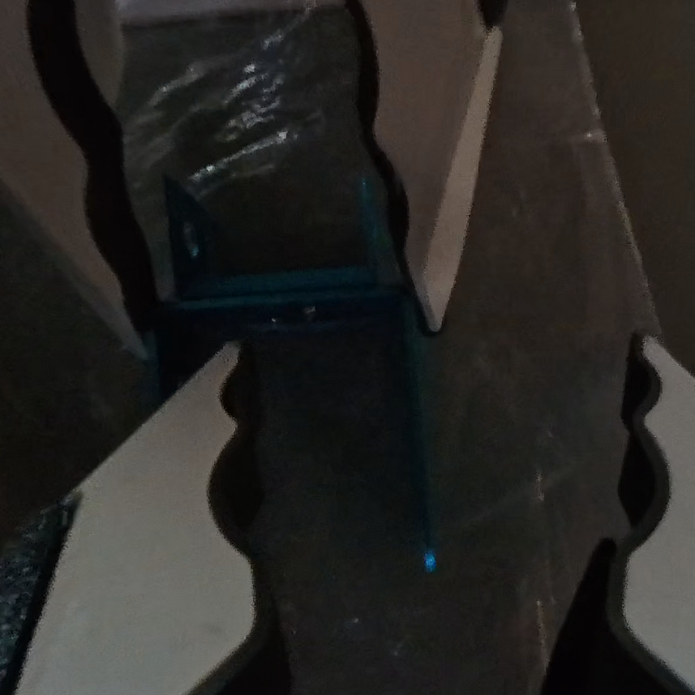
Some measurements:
In camera coordinates, the point at [259, 397] has a depth of 6 in.
The point at [568, 314] has a depth from the camera of 6 in.
The distance between the lens and the point at [104, 644] is 3 in.
